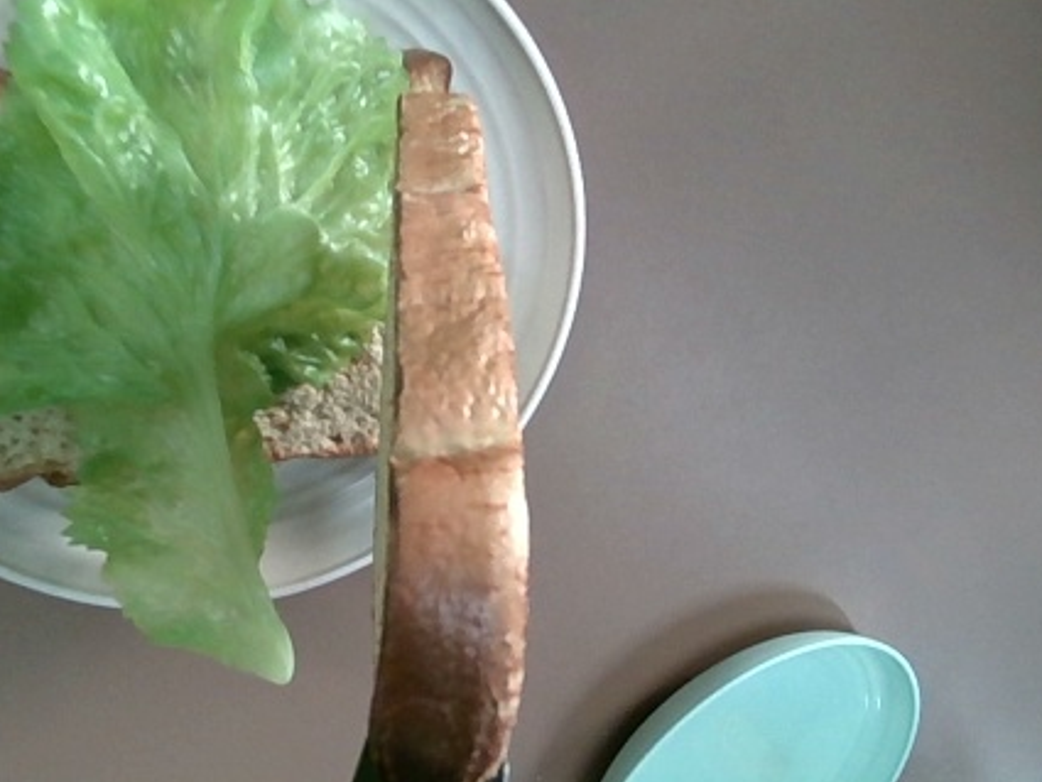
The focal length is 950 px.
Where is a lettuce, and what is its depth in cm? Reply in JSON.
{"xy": [163, 253], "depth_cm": 20.3}
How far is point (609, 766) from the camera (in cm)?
44.2
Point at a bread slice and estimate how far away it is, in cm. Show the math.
Position in the image: (452, 481)
Edge pixels: (384, 436), (521, 440)
Size in pixels = √((521 − 384)² + (440 − 436)²) = 137 px
Actual size ≈ 1.8 cm
Depth = focal length × actual size ÷ size in pixels = 950 × 1.8 ÷ 137 = 12.5 cm
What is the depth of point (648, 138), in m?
0.301
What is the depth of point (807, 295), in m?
0.360
